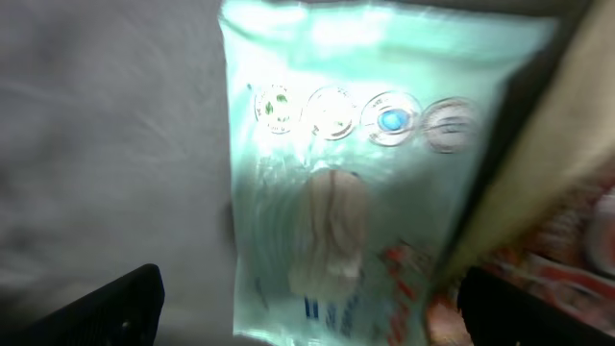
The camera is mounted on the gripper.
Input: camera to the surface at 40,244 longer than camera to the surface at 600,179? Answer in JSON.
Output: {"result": true}
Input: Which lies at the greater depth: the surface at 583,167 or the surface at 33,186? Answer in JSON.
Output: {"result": "surface at 33,186"}
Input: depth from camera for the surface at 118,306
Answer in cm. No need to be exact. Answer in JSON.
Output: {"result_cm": 8}
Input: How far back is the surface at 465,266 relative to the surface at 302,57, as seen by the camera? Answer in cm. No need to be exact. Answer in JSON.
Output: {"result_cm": 2}
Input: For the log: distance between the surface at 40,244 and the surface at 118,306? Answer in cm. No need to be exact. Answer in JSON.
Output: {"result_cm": 8}
